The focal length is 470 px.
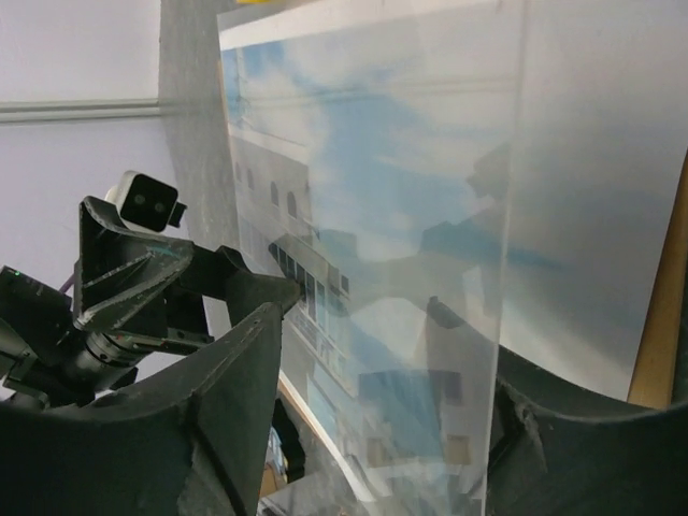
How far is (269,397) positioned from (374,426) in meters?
0.166

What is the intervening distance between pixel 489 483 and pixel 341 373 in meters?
0.230

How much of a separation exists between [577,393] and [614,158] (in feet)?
0.222

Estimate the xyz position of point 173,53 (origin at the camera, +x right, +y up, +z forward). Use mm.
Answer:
(-236, 284, 649)

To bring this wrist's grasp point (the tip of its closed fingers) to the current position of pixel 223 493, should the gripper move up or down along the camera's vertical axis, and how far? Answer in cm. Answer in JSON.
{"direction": "down", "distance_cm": 2.4}

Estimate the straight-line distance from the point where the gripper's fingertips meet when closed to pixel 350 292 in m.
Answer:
0.115

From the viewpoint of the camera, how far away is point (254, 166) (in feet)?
1.264

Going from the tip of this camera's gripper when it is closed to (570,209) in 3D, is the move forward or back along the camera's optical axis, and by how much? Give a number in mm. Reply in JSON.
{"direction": "back", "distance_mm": 22}

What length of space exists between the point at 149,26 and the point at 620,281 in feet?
2.673

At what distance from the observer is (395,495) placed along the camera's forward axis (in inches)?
10.22

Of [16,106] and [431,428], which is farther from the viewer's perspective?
[16,106]

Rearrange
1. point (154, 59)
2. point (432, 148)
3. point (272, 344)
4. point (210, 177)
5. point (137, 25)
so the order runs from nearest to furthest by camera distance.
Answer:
1. point (272, 344)
2. point (432, 148)
3. point (210, 177)
4. point (137, 25)
5. point (154, 59)

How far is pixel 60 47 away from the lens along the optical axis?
73.8 cm

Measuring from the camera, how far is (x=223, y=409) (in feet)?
0.266

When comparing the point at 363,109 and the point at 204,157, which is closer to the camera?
the point at 363,109

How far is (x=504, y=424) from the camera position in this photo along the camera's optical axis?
67mm

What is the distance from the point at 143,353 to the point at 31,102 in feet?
2.350

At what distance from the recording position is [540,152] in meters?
0.133

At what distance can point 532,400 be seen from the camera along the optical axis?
71 millimetres

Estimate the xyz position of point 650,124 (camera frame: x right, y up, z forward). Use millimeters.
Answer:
(71, 31, 104)

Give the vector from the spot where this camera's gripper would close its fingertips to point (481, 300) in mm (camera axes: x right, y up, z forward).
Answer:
(46, 2, 18)

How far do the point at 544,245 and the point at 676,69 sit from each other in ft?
0.184

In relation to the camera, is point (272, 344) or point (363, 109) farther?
point (363, 109)

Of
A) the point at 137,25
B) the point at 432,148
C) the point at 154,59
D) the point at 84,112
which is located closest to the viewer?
the point at 432,148

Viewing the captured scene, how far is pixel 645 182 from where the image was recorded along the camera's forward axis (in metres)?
0.108

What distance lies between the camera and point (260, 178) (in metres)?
0.375

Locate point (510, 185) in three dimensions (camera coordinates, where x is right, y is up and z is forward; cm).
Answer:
(5.3, 2.3, 14.5)
